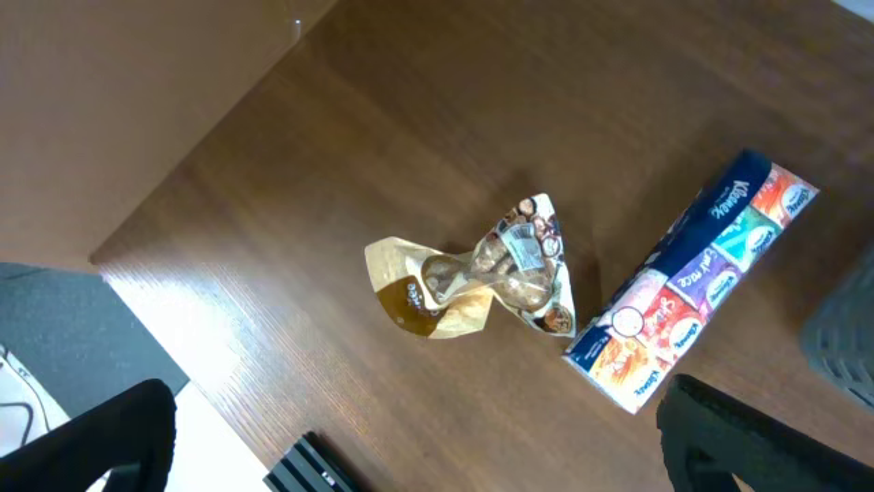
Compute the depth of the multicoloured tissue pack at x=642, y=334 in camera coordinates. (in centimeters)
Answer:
about 39.7 centimeters
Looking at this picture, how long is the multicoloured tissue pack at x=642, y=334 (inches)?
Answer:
about 10.4 inches
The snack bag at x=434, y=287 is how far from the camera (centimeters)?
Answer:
about 44.2 centimeters
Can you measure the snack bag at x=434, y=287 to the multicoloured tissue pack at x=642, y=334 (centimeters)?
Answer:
about 19.6 centimeters
